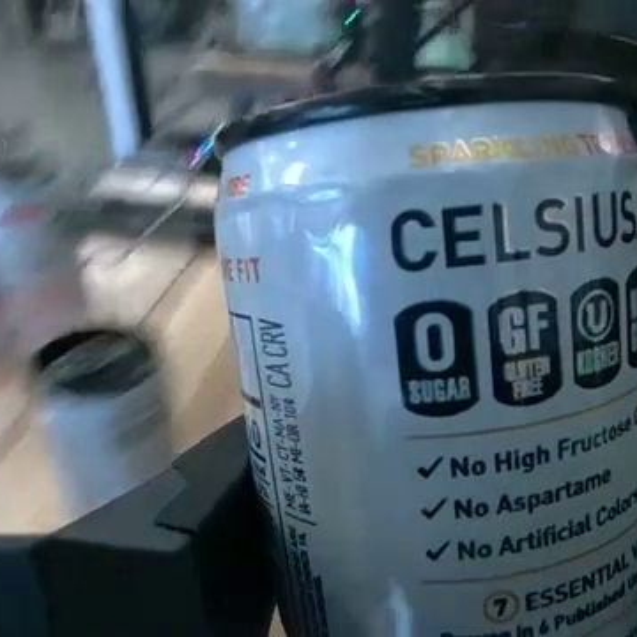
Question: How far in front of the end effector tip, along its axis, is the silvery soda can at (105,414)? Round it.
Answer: The silvery soda can at (105,414): 4in.

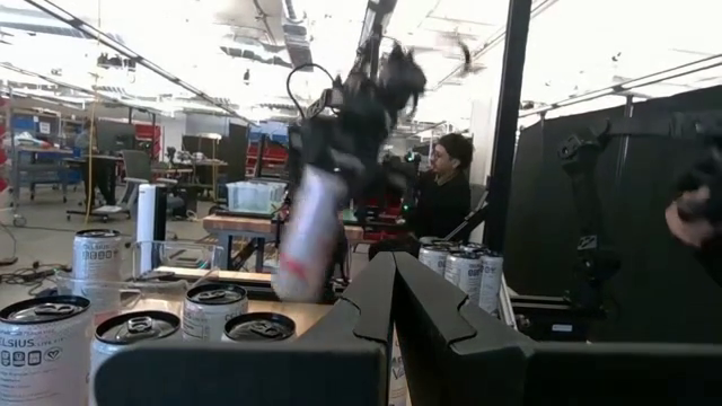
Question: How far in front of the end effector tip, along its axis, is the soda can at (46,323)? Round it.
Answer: The soda can at (46,323): 5in.

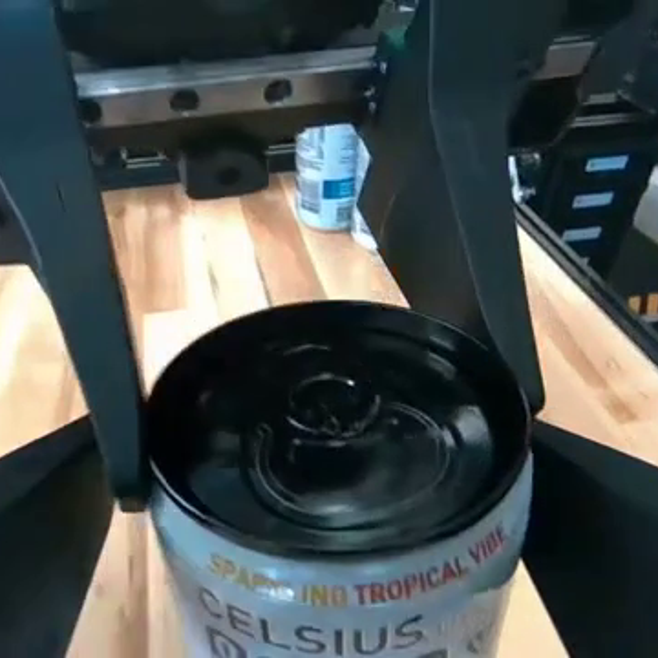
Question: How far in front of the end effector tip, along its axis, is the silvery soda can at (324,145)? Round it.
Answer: The silvery soda can at (324,145): 15in.

